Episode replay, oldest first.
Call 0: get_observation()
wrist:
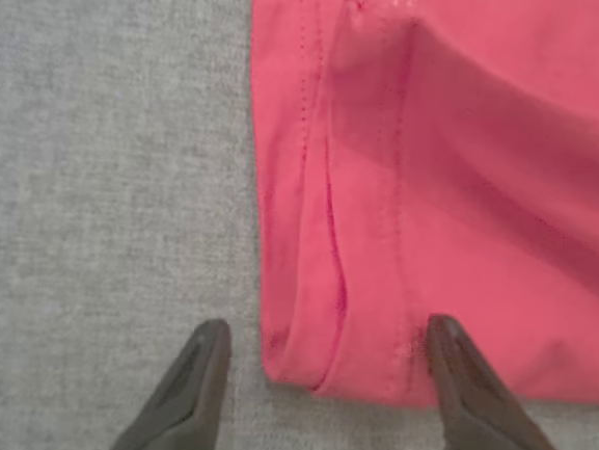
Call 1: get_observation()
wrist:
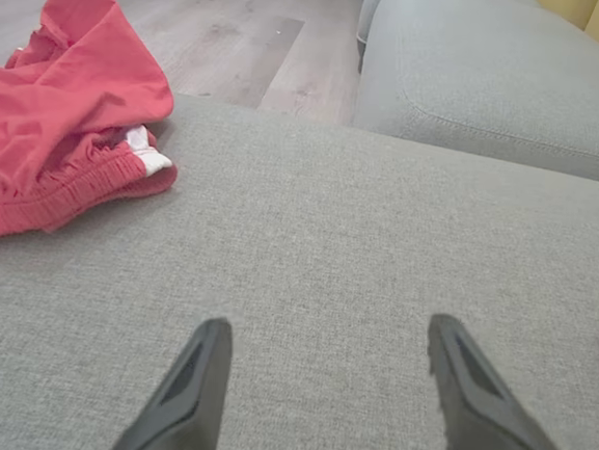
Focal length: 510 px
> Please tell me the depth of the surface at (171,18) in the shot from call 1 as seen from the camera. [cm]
207.6 cm.
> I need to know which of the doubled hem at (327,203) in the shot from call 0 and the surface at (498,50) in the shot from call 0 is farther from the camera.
The surface at (498,50) in the shot from call 0.
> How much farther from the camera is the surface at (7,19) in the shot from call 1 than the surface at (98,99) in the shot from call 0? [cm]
162.2 cm.
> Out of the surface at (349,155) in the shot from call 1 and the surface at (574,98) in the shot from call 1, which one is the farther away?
The surface at (574,98) in the shot from call 1.
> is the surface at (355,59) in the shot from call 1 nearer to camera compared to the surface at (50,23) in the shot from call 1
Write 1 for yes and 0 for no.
0
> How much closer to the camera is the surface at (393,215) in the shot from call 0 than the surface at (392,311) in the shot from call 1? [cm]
13.5 cm.
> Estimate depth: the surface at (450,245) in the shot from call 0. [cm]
11.8 cm.
